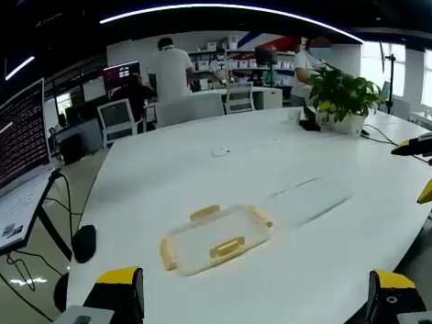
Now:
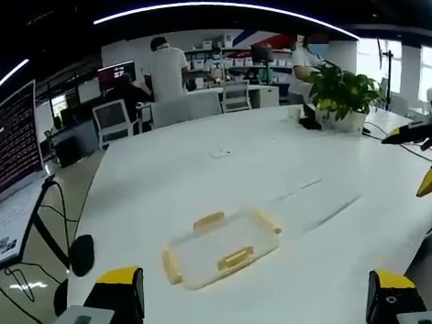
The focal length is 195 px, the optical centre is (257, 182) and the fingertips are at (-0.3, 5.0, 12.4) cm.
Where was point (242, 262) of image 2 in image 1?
[234, 251]
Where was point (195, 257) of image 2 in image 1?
[189, 245]
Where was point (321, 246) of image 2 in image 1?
[312, 240]
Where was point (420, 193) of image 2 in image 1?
[421, 199]
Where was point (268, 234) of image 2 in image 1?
[260, 227]
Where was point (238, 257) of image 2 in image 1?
[229, 246]
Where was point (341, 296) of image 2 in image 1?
[330, 287]
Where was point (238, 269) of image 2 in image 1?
[230, 258]
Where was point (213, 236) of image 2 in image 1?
[208, 227]
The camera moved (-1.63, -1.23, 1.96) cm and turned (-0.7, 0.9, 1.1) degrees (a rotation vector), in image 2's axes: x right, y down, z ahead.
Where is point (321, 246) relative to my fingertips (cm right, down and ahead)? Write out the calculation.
Same point in image 1: (312, 240)
Lens distortion: too large to triangulate
Depth by eye ~ 30.4 cm
Right of the camera ~ 10.8 cm
Down from the camera ~ 10.8 cm
Offset = (right, down, depth) - fingertips = (10.8, 10.8, 30.4) - (-0.3, 5.0, 12.4) = (11.1, 5.8, 18.0) cm
If I closed now, would that point be between the fingertips? no
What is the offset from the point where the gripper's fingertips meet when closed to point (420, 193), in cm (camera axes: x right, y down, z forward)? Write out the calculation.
Same point in image 1: (421, 199)
Lens distortion: too large to triangulate
Depth by eye ~ 20.4 cm
Right of the camera ~ 23.2 cm
Down from the camera ~ 1.5 cm
Offset = (right, down, depth) - fingertips = (23.2, 1.5, 20.4) - (-0.3, 5.0, 12.4) = (23.5, -3.5, 8.0) cm
If I closed now, would that point be between the fingertips? no
